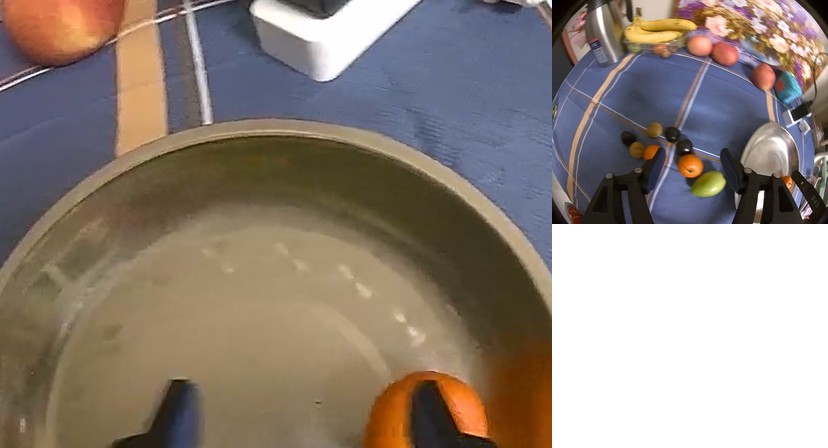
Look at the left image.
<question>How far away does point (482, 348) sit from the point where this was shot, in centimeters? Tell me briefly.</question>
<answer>Roughly 17.1 cm.</answer>
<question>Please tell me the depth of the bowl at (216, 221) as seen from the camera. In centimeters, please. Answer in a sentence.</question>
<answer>I'd say 21.5 cm.</answer>
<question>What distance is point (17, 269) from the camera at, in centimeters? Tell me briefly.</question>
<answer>Maybe 19.3 cm.</answer>
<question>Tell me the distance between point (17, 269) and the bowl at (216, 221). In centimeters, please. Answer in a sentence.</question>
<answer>My estimate is 8.6 cm.</answer>
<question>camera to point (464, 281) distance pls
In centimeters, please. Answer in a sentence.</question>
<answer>Point (464, 281) sits about 17.7 cm away.</answer>
